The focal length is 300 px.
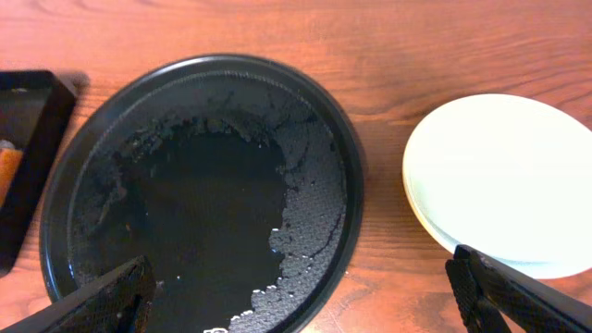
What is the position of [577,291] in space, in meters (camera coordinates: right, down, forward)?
(0.254, 0.113, 0.267)

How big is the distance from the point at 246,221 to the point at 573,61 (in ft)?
1.38

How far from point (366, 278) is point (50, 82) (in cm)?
47.4

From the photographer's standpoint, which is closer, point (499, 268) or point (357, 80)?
point (499, 268)

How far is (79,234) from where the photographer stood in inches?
13.36

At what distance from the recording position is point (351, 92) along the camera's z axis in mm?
369

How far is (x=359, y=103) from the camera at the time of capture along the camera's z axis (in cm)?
36.2

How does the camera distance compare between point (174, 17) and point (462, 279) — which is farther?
point (174, 17)

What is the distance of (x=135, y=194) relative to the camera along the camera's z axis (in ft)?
1.14

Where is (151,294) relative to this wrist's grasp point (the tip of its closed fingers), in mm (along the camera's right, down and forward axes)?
(-46, 7, 1)

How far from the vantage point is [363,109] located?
0.36 m

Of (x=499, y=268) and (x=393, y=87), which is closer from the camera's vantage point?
(x=499, y=268)

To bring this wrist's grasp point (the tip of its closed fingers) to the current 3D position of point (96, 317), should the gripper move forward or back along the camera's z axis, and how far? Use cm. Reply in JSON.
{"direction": "back", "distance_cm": 2.5}

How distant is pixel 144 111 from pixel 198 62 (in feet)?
0.31

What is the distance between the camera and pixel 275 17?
427 mm

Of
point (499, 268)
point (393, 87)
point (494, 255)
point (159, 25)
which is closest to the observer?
point (499, 268)

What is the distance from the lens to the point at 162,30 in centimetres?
44.5

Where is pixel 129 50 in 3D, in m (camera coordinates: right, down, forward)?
(-0.241, -0.169, 0.438)

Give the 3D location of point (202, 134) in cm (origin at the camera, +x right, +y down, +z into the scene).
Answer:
(-11.1, -3.7, 36.6)

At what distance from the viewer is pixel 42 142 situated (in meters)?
0.36

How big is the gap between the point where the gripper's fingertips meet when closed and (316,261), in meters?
0.21

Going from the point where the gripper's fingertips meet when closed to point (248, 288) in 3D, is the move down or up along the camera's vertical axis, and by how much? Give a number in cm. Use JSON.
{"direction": "down", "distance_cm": 8.6}

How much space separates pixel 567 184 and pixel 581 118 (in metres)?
0.08

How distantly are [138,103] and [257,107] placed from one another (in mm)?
163

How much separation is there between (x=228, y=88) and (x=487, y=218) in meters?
0.33

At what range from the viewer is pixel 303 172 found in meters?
0.33

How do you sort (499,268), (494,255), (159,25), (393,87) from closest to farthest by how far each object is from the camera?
(499,268) < (494,255) < (393,87) < (159,25)
